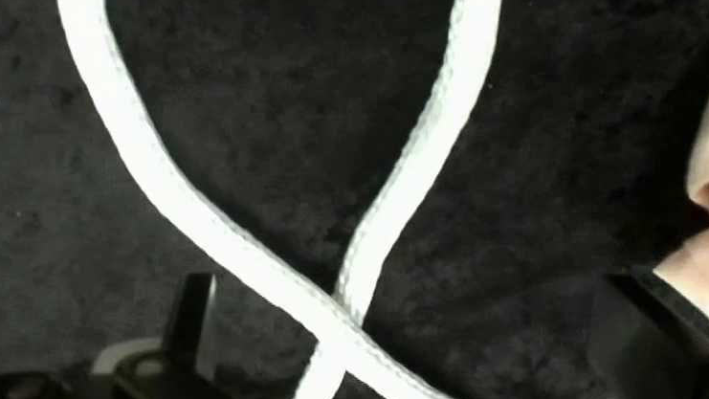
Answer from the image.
Query: In terms of depth, which comes first from the camera: point [480, 320] or point [559, 21]?
Result: point [559, 21]
Query: How far does the camera sit from point [661, 197]? Use centimeters.
Result: 25.3cm
Query: please estimate depth for point [477, 265]
Use centimeters.
Result: 25.8cm
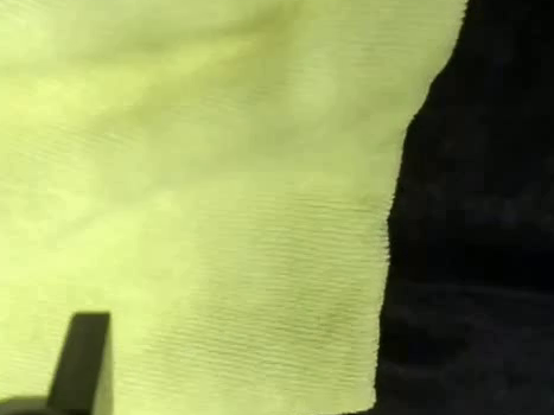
Query: In terms of depth, which comes first from the camera: point [46, 404] or point [23, 48]?
Result: point [46, 404]
Query: How far does the camera sit from point [392, 142]? Use centimeters.
Result: 24.4cm
Query: please estimate depth for point [545, 140]
Use centimeters.
Result: 24.5cm
